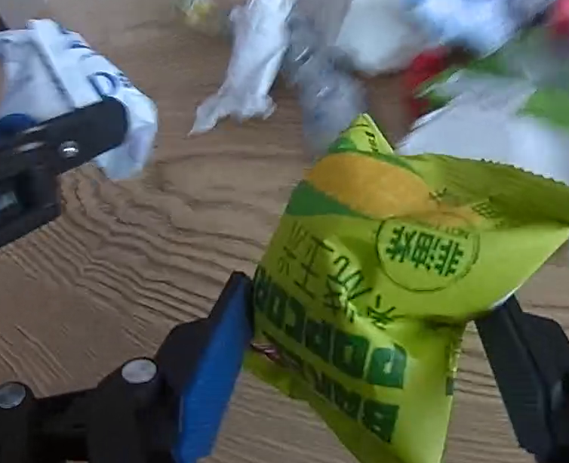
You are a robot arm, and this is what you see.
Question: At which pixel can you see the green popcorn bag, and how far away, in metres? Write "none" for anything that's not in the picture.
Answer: (401, 276), 0.087 m

